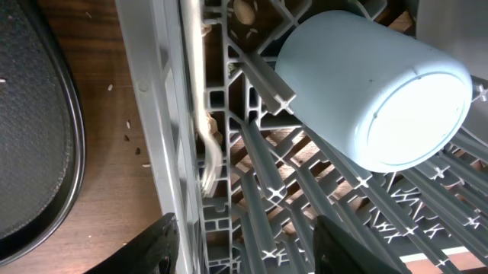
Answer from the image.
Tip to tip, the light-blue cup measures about 10.4 cm.
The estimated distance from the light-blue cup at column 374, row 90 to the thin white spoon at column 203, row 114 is 12.2 cm.
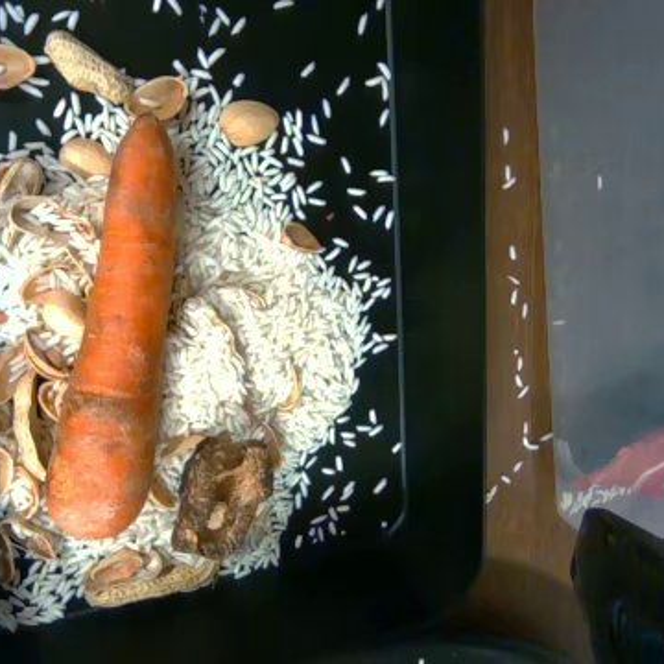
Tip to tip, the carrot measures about 12.5 cm.
